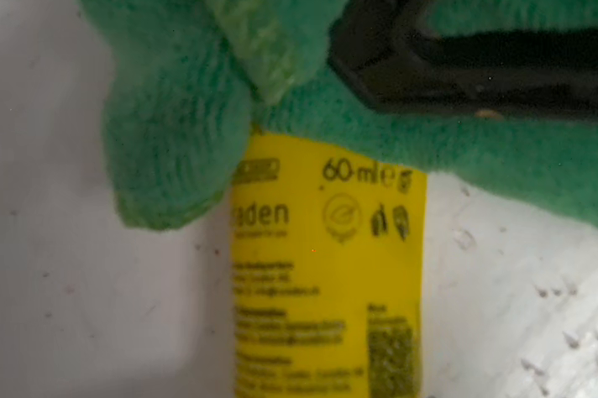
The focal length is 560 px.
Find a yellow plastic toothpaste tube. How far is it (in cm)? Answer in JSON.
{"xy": [325, 207], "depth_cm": 8.6}
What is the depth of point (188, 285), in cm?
10.7
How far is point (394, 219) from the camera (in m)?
0.09
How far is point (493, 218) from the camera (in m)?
0.10
